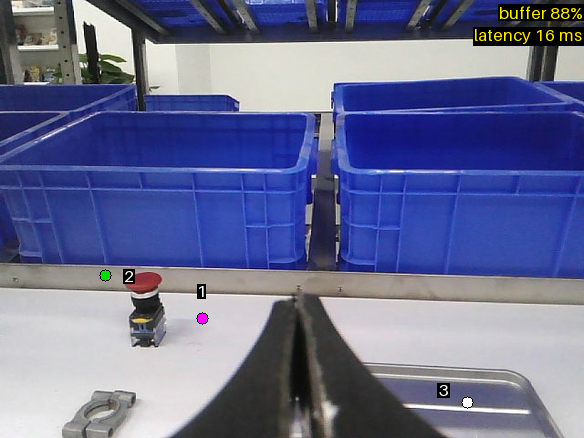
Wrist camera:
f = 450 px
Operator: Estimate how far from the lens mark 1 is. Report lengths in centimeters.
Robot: About 56.0 centimetres.
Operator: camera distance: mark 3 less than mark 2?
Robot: Yes.
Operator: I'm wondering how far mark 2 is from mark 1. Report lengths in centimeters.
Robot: About 17.3 centimetres.
